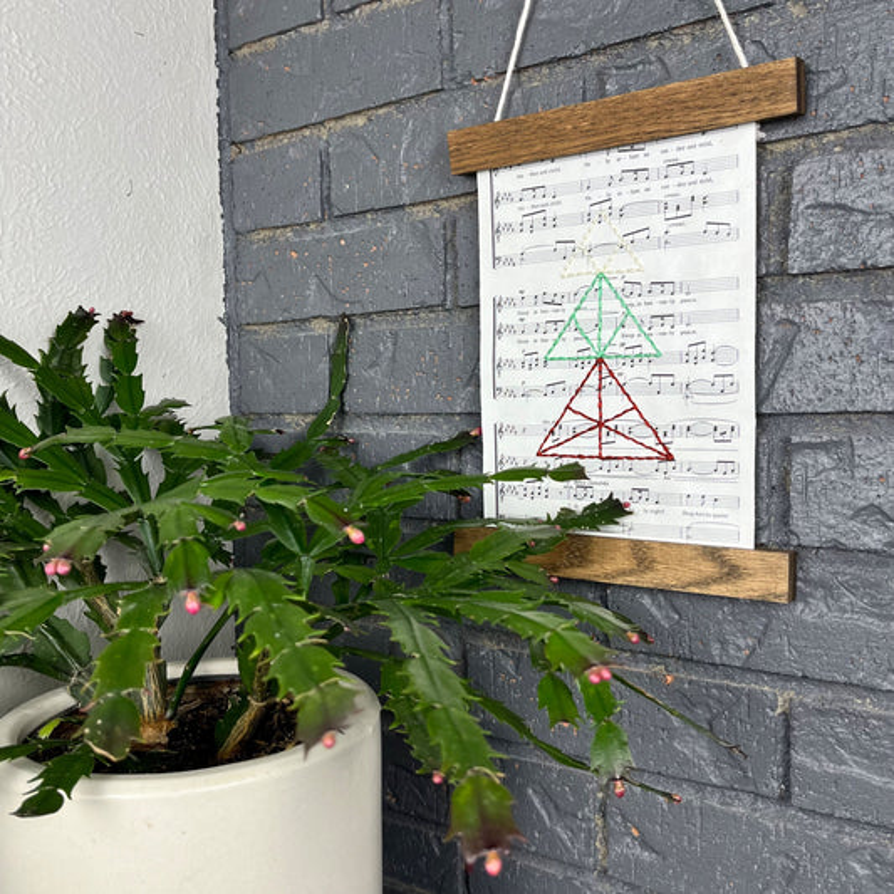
Operator: How far back from the lens is the sheet music page at column 626, row 332?
Robot: Around 843 millimeters
Operator: Find the distance between the wooden frame bottom bar at column 666, row 566 and the camera.
Robot: Around 832 millimeters
Operator: Determine whether the spot at column 703, row 596 or the spot at column 277, row 386 is closer to the camera.
Robot: The spot at column 703, row 596
Operator: How far is the spot at column 306, row 252 from me, looking through this camera?
Robot: Around 988 millimeters
Operator: The spot at column 208, row 398 — depth?
Robot: Around 1027 millimeters
